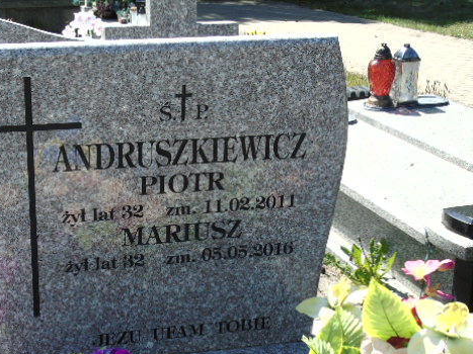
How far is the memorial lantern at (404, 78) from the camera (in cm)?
468.1
